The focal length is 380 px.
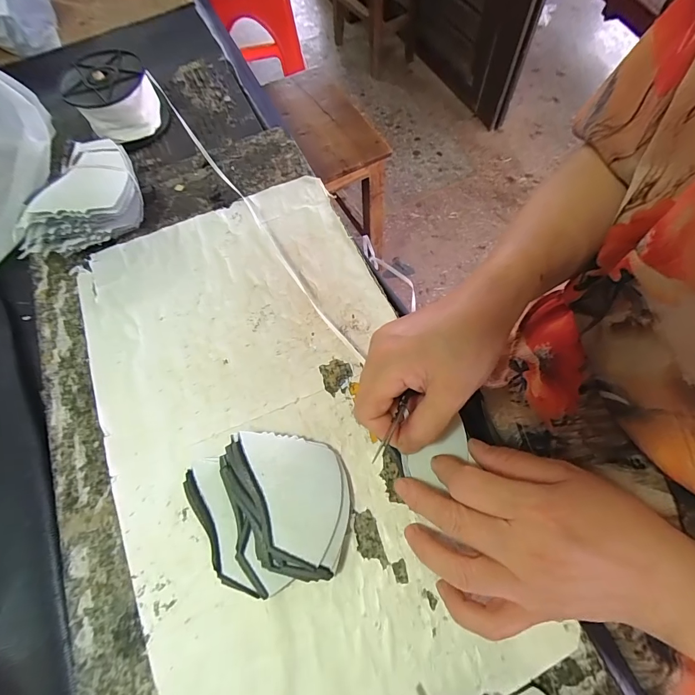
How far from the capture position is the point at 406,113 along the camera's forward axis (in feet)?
5.215

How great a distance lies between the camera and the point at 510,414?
37.3 cm

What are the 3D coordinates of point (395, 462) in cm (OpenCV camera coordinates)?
(3.5, 8.4, 28.1)

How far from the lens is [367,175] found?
79.5 cm

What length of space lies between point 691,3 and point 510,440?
334 mm

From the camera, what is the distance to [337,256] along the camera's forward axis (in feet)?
1.184

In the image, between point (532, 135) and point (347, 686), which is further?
point (532, 135)

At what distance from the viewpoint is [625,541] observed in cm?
20.0

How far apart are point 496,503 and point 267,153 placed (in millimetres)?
408

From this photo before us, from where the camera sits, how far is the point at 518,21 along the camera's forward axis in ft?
4.040

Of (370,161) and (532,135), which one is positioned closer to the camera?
(370,161)

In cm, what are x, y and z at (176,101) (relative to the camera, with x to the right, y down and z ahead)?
(-22.0, -31.5, 48.9)

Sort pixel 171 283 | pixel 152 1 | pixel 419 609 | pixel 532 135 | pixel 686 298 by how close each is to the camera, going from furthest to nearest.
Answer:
pixel 532 135, pixel 152 1, pixel 171 283, pixel 419 609, pixel 686 298

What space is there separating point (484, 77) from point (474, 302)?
1.546 metres

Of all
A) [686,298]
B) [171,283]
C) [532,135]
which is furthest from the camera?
[532,135]

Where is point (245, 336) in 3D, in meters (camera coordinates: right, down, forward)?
(-0.089, -0.010, 0.331)

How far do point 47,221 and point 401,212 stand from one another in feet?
3.861

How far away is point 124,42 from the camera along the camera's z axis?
58.4 centimetres

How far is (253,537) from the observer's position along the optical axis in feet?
0.827

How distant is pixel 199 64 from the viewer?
50.8 centimetres

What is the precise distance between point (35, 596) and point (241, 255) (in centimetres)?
31.2

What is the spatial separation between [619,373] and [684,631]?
0.475ft
